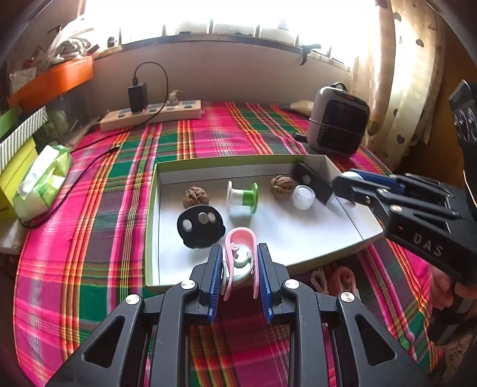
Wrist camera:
1. Let me know the depth of the small white jar at (303, 197). Reply in plain English.
Somewhere near 21 centimetres.
2. Let me know the depth of the green-white spool at (241, 198). Reply in plain English.
Somewhere near 19 centimetres.
3. Let me know the depth of the black bar at (313, 183). Reply in plain English.
Somewhere near 23 centimetres.
